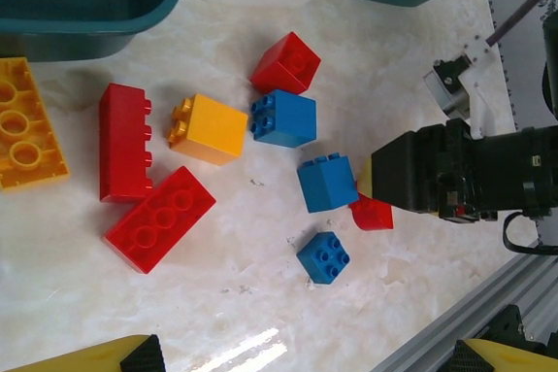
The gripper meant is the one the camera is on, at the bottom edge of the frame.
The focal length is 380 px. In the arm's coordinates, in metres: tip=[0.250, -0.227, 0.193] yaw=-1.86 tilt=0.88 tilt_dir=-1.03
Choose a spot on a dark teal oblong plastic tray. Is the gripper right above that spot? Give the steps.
Dark teal oblong plastic tray: at (95, 33)
Going straight down, the gripper lands at: (121, 307)
Gap right in the image ≈ -0.037 m
Gap up in the image ≈ 0.130 m
Image right, in the arm's axes = (cos(yaw), sin(yaw)) = (cos(-1.86), sin(-1.86)) = (-0.285, -0.958)
Image up, in the arm's axes = (-sin(yaw), cos(yaw)) = (0.958, -0.285)
Move = gap right × image right + gap up × image up = -0.037 × (-0.285, -0.958) + 0.130 × (0.958, -0.285) = (0.135, -0.002) m
New position = tip + move = (0.250, -0.227) + (0.135, -0.002) = (0.385, -0.229) m
Distance to move = √(0.135² + (-0.002)²) = 0.135 m
Lined up (within 0.02 m)? 0.135 ≥ 0.02, so no
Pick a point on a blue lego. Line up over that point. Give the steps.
Blue lego: at (283, 116)
Going straight down, the gripper lands at: (121, 307)
Gap right in the image ≈ 0.093 m
Gap up in the image ≈ 0.136 m
Image right, in the arm's axes = (cos(yaw), sin(yaw)) = (cos(-1.86), sin(-1.86)) = (-0.285, -0.958)
Image up, in the arm's axes = (-sin(yaw), cos(yaw)) = (0.958, -0.285)
Move = gap right × image right + gap up × image up = 0.093 × (-0.285, -0.958) + 0.136 × (0.958, -0.285) = (0.104, -0.128) m
New position = tip + move = (0.250, -0.227) + (0.104, -0.128) = (0.354, -0.355) m
Distance to move = √(0.104² + (-0.128)²) = 0.165 m
Lined up to begin with (within 0.02 m)? 0.165 ≥ 0.02, so no
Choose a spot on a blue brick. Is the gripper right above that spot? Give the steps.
Blue brick: at (326, 177)
Going straight down, the gripper lands at: (121, 307)
Gap right in the image ≈ 0.136 m
Gap up in the image ≈ 0.097 m
Image right, in the arm's axes = (cos(yaw), sin(yaw)) = (cos(-1.86), sin(-1.86)) = (-0.285, -0.958)
Image up, in the arm's axes = (-sin(yaw), cos(yaw)) = (0.958, -0.285)
Move = gap right × image right + gap up × image up = 0.136 × (-0.285, -0.958) + 0.097 × (0.958, -0.285) = (0.054, -0.158) m
New position = tip + move = (0.250, -0.227) + (0.054, -0.158) = (0.304, -0.385) m
Distance to move = √(0.054² + (-0.158)²) = 0.167 m
Lined up (within 0.02 m)? 0.167 ≥ 0.02, so no
